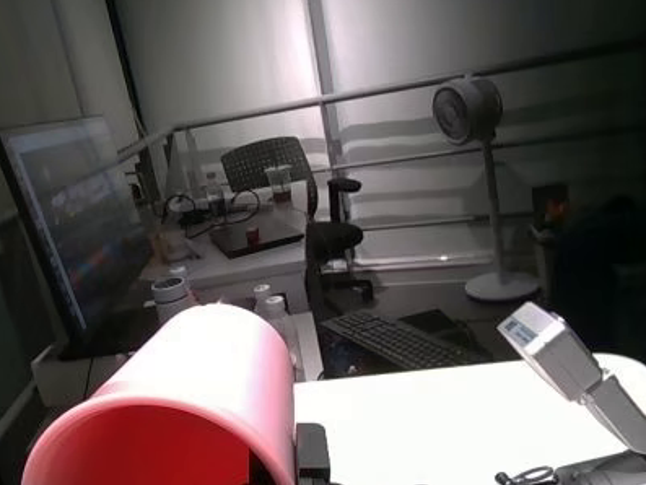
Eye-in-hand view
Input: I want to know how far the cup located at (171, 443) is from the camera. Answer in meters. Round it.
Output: 0.20 meters.
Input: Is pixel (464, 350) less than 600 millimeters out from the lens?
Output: No.
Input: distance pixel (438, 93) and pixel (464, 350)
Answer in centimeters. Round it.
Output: 183 centimeters.
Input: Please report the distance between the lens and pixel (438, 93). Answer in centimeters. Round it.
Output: 284 centimeters.
